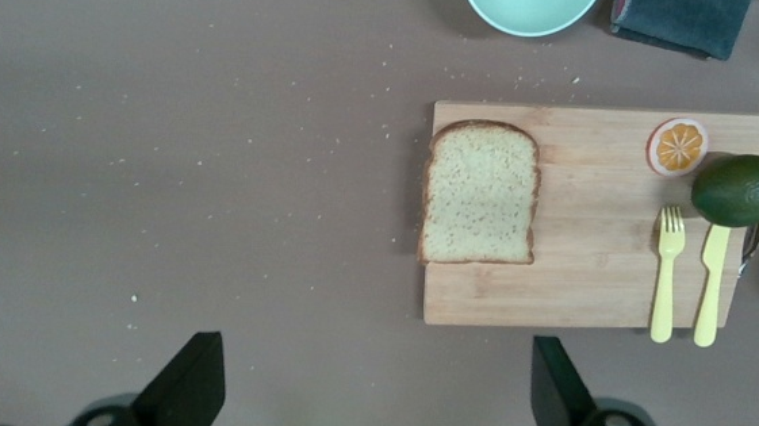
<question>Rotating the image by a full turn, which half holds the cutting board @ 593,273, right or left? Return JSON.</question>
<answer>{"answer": "right"}</answer>
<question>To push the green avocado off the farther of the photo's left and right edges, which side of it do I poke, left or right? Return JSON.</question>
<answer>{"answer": "right"}</answer>
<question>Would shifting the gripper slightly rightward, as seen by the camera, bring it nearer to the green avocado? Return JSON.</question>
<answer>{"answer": "yes"}</answer>
